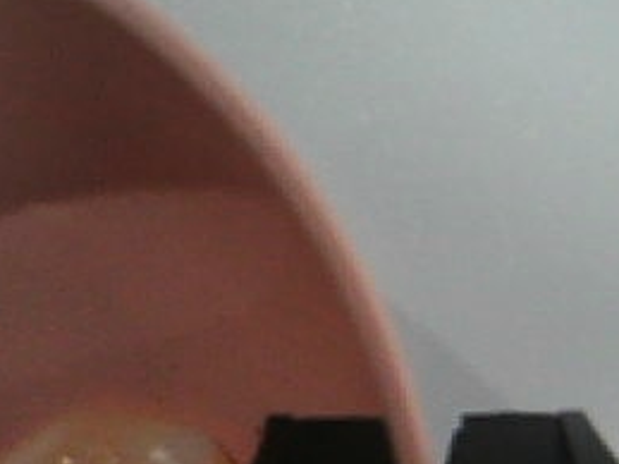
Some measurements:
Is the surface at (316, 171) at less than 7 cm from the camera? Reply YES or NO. NO
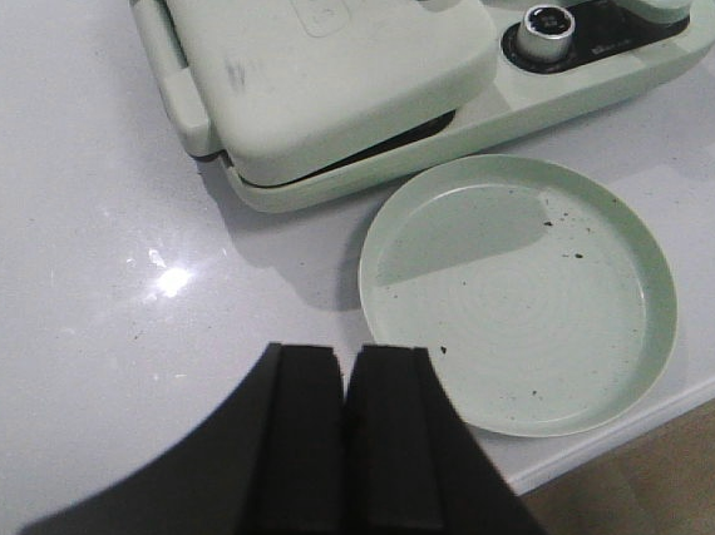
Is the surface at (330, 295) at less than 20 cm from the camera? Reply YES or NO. NO
